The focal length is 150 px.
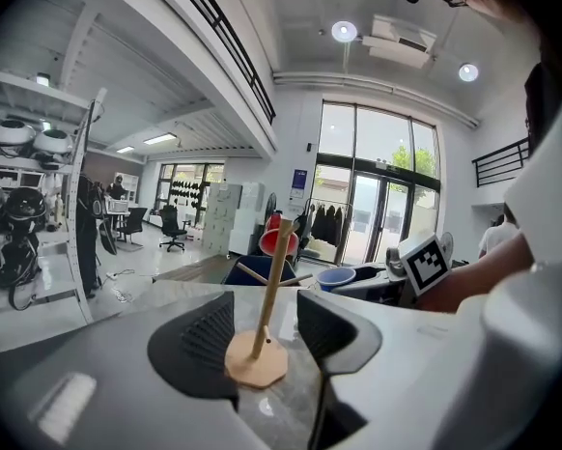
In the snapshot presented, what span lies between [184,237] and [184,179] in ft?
6.763

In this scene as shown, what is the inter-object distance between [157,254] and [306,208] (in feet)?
11.489

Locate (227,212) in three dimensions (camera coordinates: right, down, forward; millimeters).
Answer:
(-1262, -285, 3267)

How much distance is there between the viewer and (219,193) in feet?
10.780

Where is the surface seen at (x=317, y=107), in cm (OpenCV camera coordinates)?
(104.1, -312.2, 322.2)

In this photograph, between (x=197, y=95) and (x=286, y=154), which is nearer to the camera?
(x=197, y=95)

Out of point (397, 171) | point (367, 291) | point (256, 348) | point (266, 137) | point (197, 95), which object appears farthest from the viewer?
point (397, 171)

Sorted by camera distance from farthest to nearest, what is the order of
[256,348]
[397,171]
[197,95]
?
[397,171], [197,95], [256,348]

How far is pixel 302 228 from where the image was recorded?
319.1 cm

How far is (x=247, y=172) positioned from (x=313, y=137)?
1905 mm

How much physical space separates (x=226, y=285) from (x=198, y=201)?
4.512 metres

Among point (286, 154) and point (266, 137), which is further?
point (286, 154)

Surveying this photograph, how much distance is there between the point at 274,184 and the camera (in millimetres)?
3482

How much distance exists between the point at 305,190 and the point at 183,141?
3.554 metres

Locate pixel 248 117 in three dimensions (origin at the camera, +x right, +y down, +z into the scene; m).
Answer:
(-0.483, -1.726, 1.951)

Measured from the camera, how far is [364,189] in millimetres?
3376

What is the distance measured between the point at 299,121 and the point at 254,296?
4.131m

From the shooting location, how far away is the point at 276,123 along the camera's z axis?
11.166ft

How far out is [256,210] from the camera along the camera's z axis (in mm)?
3312

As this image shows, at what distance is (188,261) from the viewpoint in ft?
8.556

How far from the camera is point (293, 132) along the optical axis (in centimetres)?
335.7

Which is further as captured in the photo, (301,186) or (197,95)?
(301,186)

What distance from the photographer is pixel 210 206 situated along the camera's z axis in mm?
3344
